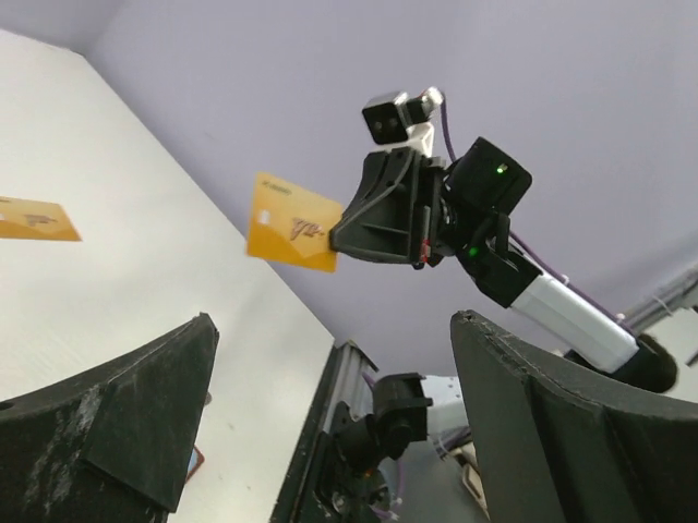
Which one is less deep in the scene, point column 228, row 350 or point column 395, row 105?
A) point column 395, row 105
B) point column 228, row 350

A)

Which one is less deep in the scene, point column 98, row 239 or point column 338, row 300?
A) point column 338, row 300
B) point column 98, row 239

B)

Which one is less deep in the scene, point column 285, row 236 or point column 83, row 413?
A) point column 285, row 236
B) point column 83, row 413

B)

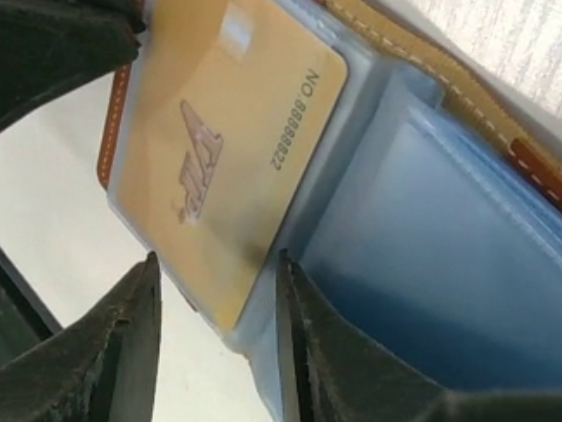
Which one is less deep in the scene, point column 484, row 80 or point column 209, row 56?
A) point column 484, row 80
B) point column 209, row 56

A)

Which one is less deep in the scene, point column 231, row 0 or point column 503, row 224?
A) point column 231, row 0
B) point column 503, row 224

B)

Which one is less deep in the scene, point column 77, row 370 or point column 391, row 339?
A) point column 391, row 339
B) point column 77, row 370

B)

